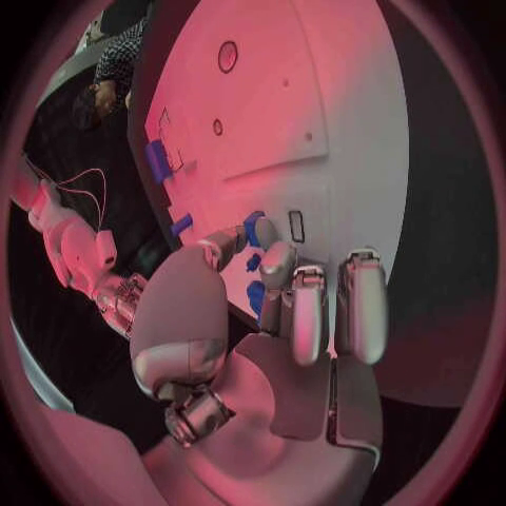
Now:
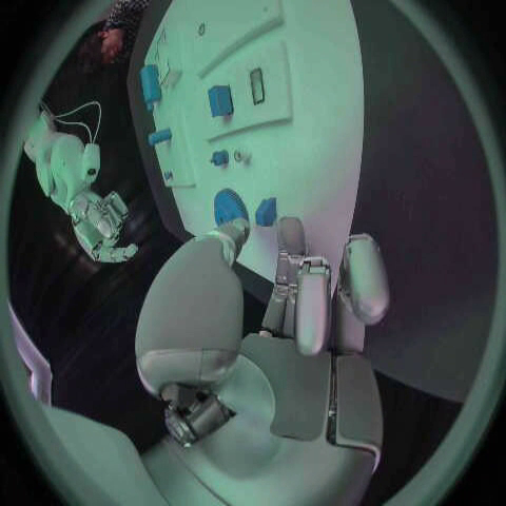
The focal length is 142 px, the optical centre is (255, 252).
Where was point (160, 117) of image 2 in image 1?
[173, 192]
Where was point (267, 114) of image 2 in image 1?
[306, 251]
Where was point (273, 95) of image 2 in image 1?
[314, 237]
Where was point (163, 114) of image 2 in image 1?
[177, 191]
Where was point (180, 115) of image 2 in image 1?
[200, 204]
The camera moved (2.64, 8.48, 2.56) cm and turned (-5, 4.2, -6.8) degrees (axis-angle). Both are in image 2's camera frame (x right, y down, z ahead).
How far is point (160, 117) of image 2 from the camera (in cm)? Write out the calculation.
Match in image 1: (173, 192)
Lens distortion: too large to triangulate
Depth ≈ 20.5 cm
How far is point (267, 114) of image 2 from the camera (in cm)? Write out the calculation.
Match in image 1: (306, 251)
Lens distortion: small
With the camera's turn undone = (306, 251) rotated by (5, -4.2, 6.8) degrees = (295, 244)
Parallax in y = 244 - 114 = 130 px
Pixels from centre = 244 - 252 = -8 px
Depth = (focal length * move down - pixels from centre * move ahead) / parallax = (142 * 8.48 - (-8) * 2.56) / 130 = (1204.16 - (-20.48)) / 130 = 1224.64 / 130 = 9.4 cm
